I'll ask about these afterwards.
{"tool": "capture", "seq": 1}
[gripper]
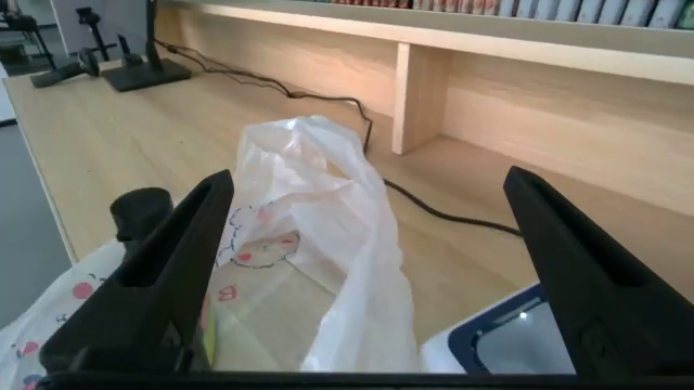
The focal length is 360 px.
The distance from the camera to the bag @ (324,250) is three hundred twenty-six millimetres.
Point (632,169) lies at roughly four hundred twenty-one millimetres from the camera.
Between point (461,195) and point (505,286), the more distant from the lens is point (461,195).
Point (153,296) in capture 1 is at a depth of seventy-two millimetres.
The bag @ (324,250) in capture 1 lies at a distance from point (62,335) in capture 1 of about two hundred sixty-five millimetres.
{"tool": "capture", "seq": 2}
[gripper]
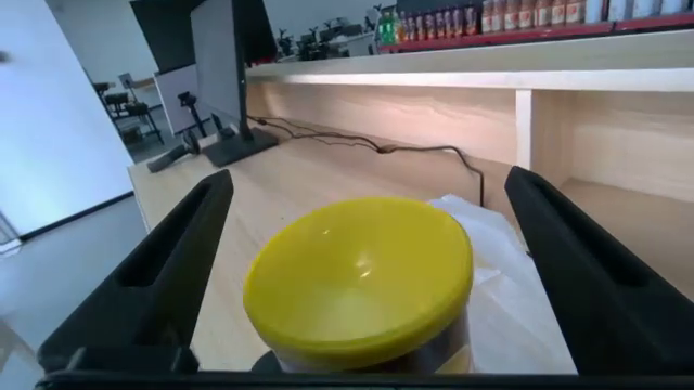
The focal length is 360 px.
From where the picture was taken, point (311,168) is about seven hundred forty-six millimetres away.
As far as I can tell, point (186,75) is one thousand three hundred sixty-five millimetres from the camera.
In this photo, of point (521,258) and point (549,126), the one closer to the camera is point (521,258).
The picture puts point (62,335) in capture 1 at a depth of sixty-four millimetres.
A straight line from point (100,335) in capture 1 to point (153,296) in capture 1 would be eleven millimetres long.
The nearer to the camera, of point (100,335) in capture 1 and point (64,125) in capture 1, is point (100,335) in capture 1.
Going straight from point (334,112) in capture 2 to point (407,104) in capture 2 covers two hundred sixty-two millimetres.
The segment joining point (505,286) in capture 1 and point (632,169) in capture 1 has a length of two hundred sixty millimetres.
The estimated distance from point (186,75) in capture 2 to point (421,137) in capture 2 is one thousand sixty-one millimetres.
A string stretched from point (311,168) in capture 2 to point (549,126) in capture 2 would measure four hundred fifty-three millimetres.
